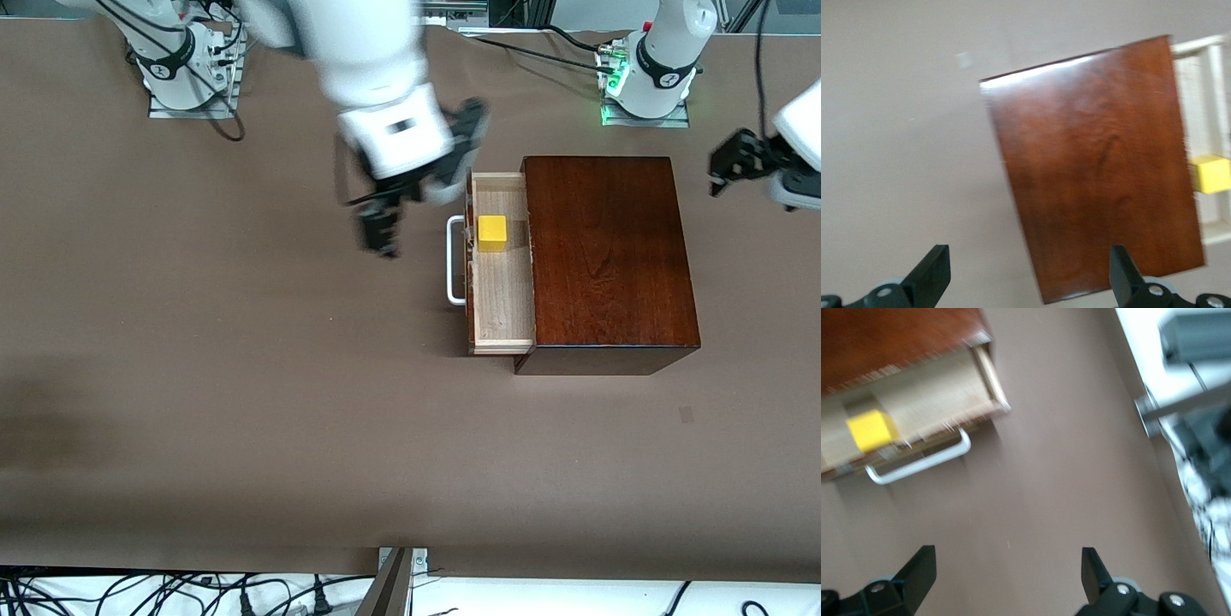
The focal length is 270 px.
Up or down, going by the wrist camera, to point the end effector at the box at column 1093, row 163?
up

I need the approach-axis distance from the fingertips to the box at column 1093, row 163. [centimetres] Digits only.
21.6

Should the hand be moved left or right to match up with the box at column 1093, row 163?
right

